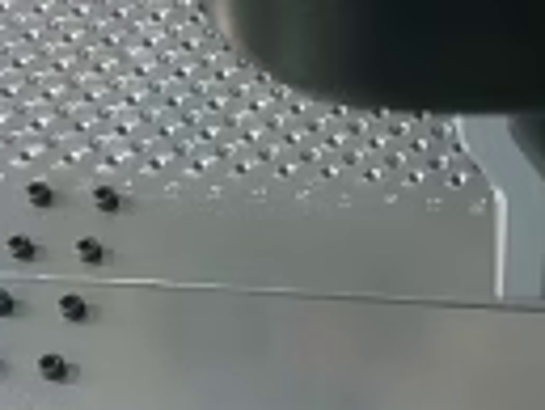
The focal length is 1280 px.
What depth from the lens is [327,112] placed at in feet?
2.027

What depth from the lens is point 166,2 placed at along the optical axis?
680 millimetres

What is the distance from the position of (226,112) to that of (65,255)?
107mm

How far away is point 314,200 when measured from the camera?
22.90 inches

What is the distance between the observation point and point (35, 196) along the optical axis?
0.596 m

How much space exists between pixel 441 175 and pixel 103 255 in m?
0.154

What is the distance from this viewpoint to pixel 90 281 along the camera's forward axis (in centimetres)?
56.3

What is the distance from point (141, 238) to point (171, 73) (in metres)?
0.103

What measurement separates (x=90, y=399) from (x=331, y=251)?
0.119m

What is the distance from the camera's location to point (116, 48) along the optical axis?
0.659 metres

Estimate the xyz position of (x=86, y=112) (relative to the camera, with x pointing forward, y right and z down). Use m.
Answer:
(0.632, -0.087, -0.044)

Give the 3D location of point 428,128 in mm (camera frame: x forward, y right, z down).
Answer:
(605, 74, -36)

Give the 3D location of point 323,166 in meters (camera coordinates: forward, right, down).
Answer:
(0.595, 0.023, -0.018)

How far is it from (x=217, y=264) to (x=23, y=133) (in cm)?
12.6

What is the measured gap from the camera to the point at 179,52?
0.653 meters

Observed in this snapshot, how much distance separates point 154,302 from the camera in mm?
553

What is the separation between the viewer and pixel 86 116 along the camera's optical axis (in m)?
0.629
